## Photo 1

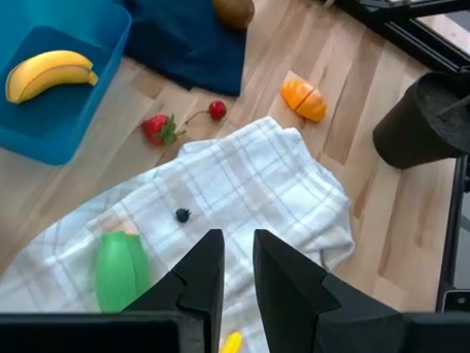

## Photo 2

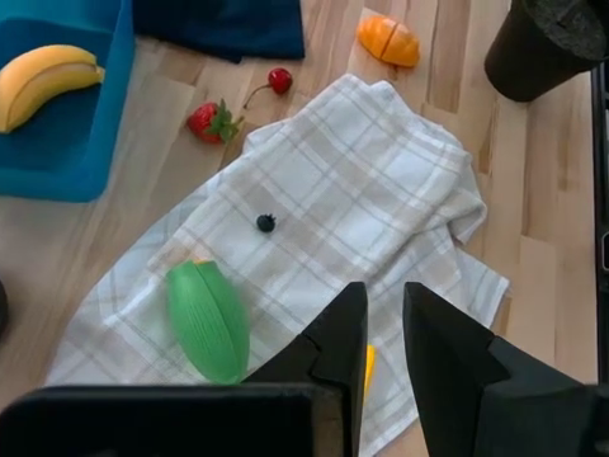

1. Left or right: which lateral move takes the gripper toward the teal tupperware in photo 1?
left
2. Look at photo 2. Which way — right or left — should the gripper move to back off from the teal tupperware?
right
